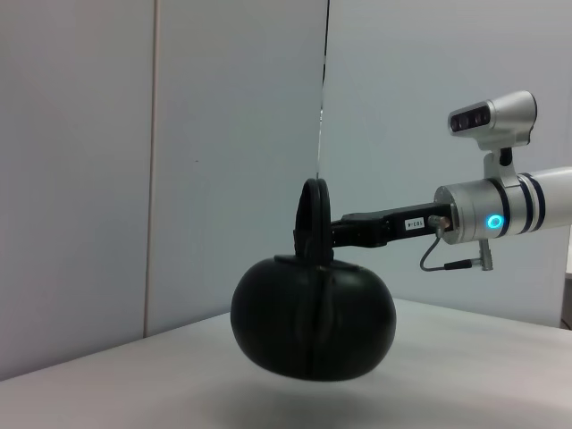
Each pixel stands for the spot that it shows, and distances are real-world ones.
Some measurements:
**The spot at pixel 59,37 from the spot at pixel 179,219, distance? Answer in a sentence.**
The spot at pixel 59,37 and the spot at pixel 179,219 are 247 millimeters apart.

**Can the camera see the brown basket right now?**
no

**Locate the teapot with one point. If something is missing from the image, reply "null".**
314,317

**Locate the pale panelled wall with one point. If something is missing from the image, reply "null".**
223,134

